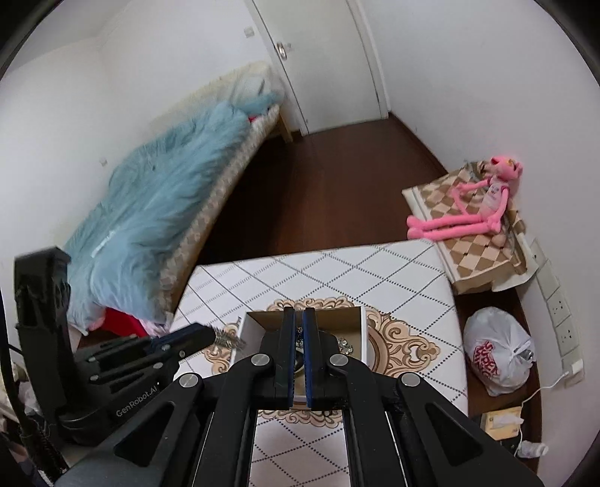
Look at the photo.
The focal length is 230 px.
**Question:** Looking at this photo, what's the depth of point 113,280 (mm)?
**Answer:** About 473 mm.

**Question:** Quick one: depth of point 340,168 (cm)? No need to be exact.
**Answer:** About 154 cm.

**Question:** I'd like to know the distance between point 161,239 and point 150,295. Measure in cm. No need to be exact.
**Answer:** About 18 cm.

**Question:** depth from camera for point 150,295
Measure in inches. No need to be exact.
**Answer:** About 20 in.

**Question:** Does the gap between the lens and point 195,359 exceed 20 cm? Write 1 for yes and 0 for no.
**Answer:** 1

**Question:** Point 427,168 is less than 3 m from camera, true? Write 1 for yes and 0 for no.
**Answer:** 1

